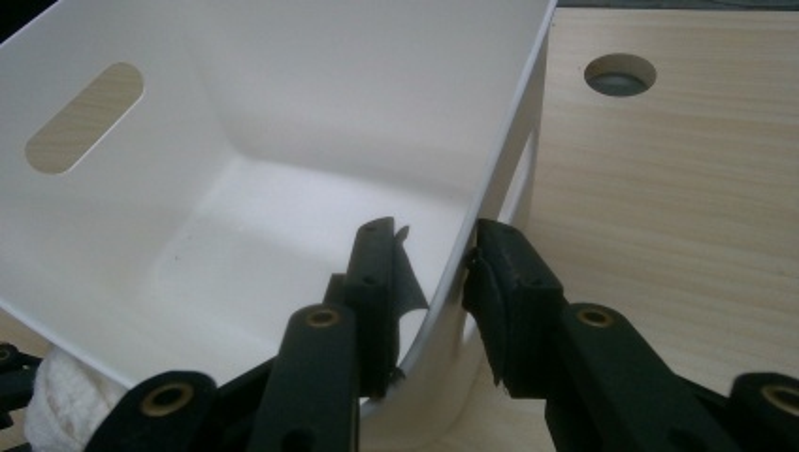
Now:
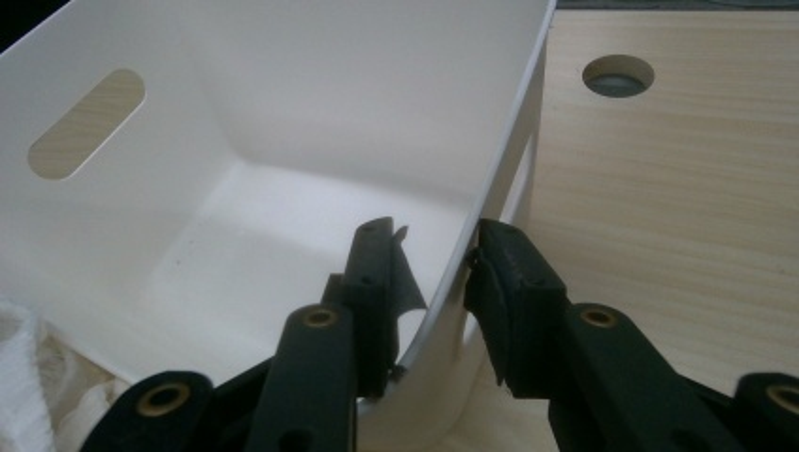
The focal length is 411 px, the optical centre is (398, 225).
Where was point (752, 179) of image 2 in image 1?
[752, 180]
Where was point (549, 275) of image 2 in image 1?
[550, 279]
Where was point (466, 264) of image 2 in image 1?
[464, 264]
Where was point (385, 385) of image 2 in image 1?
[387, 385]
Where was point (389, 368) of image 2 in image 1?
[390, 368]
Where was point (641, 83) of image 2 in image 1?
[643, 83]
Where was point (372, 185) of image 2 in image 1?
[371, 182]
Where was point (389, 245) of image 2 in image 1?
[390, 245]
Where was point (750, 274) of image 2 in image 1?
[749, 274]
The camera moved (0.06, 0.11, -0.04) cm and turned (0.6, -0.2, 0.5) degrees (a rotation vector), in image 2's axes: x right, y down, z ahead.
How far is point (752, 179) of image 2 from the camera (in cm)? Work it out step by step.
In image 1: (752, 180)
Lens distortion: small
Corrected for the turn = (752, 180) rotated by (-0.6, 0.2, -0.5) degrees = (754, 181)
Shift in x = 754 - 752 = 2 px, too small to triangulate
Depth by eye ≈ 24.2 cm
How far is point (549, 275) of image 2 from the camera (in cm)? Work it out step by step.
In image 1: (550, 279)
Lens distortion: small
Corrected for the turn = (550, 279) rotated by (-0.6, 0.2, -0.5) degrees = (552, 282)
Shift in y = 282 - 275 = 7 px, too small to triangulate
Depth by eye ≈ 7.5 cm
